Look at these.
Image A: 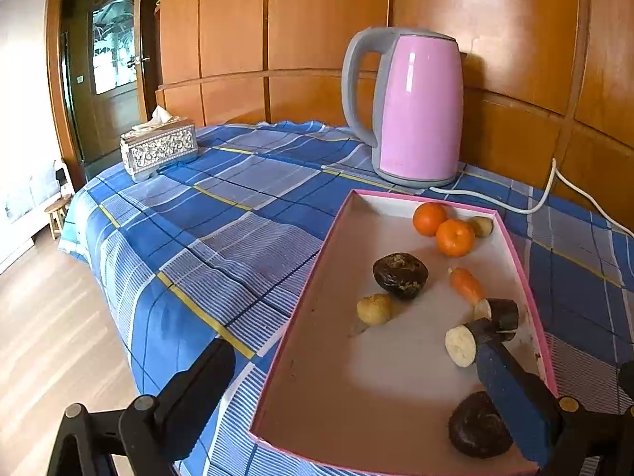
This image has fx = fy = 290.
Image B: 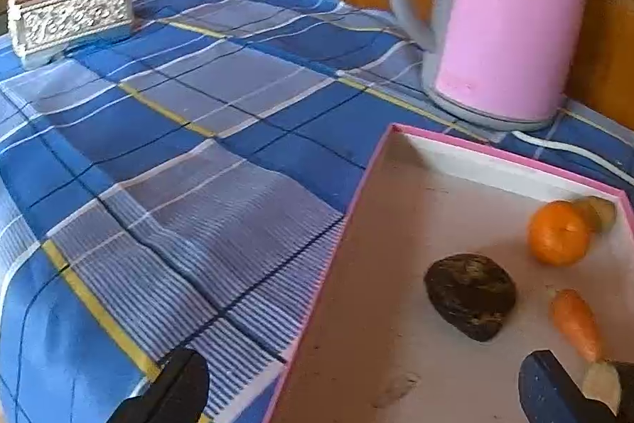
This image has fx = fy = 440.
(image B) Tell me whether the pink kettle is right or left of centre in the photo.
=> Right.
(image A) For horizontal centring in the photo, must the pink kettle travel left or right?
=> Left.
